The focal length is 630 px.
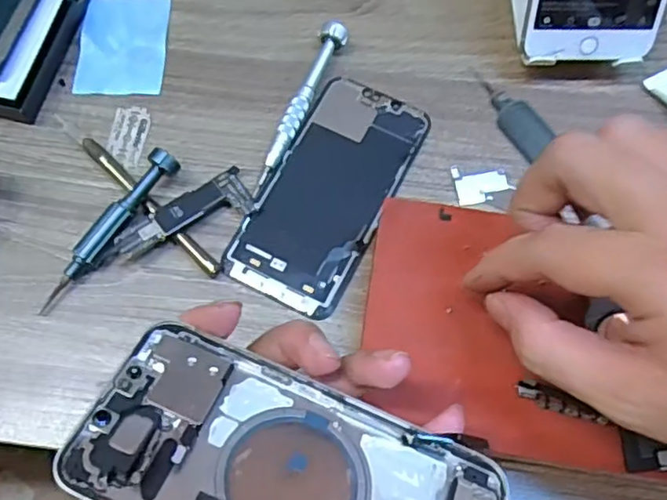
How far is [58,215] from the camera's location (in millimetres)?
353

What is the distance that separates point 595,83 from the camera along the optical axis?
1.275 ft

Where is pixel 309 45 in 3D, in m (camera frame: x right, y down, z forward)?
(-0.015, -0.129, 0.395)

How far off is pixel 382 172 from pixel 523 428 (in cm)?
16.2

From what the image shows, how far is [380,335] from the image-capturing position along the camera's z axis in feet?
0.975

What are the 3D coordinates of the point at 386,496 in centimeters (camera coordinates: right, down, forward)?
(1.9, 8.7, 22.3)

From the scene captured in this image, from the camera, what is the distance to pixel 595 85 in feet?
1.273

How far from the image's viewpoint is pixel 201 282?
1.121ft

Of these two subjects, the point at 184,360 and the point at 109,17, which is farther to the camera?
the point at 109,17

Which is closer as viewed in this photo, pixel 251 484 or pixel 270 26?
pixel 251 484

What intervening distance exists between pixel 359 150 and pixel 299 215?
54 mm

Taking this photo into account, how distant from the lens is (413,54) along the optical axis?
0.393 meters

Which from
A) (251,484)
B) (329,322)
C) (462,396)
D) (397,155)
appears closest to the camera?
(251,484)

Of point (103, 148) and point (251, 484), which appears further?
point (103, 148)

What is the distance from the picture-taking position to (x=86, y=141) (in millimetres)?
363

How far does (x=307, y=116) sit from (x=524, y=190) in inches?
6.54

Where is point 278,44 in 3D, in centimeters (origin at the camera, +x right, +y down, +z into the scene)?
(-3.4, -13.0, 39.6)

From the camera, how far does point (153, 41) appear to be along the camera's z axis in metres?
0.392

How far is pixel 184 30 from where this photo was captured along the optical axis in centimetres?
39.6

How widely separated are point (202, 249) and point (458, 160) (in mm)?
156

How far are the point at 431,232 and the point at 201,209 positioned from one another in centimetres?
12.7

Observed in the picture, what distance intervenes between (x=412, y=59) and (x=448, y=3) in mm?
51

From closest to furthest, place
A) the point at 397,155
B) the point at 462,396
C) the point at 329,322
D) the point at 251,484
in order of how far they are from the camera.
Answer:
the point at 251,484 < the point at 462,396 < the point at 329,322 < the point at 397,155
